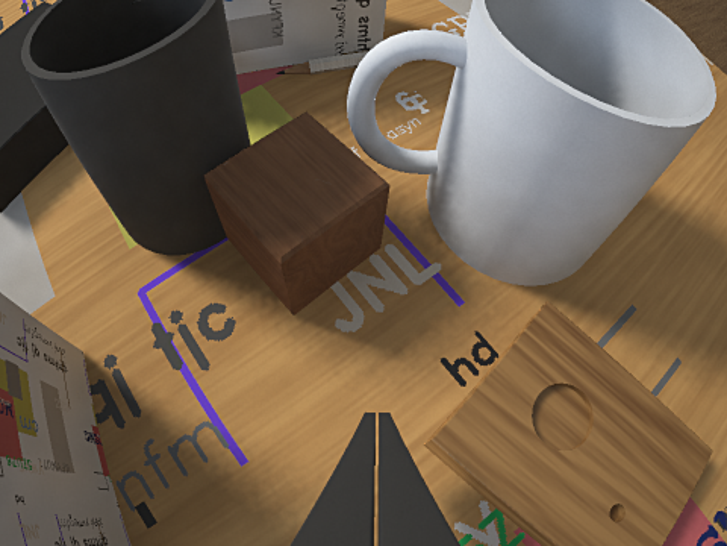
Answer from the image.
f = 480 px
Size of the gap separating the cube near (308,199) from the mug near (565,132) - 0.007 meters
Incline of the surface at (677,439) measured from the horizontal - 0°
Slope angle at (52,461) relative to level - 90°
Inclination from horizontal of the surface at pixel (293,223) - 0°
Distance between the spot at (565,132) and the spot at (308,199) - 0.082 meters
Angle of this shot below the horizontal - 64°
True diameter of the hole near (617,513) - 0.007 meters
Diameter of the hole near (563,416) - 0.025 meters
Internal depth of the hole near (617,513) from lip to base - 0.005 meters
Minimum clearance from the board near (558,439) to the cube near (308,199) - 0.066 meters
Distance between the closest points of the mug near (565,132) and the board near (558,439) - 0.014 meters
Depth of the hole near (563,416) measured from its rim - 0.004 meters
